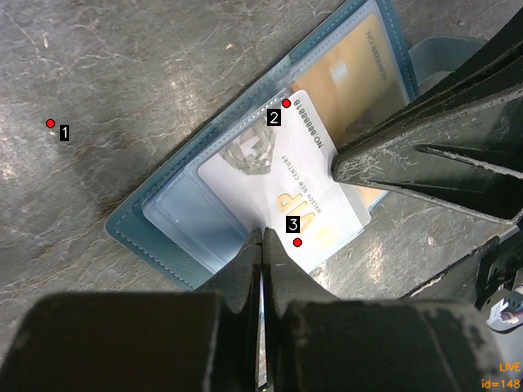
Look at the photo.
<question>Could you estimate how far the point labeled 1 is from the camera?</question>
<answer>It's roughly 4.1 inches from the lens.</answer>
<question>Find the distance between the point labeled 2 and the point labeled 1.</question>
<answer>Around 3.3 inches.</answer>
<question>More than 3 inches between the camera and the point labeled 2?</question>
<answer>Yep</answer>
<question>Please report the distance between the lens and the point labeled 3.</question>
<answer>Around 6.4 inches.</answer>
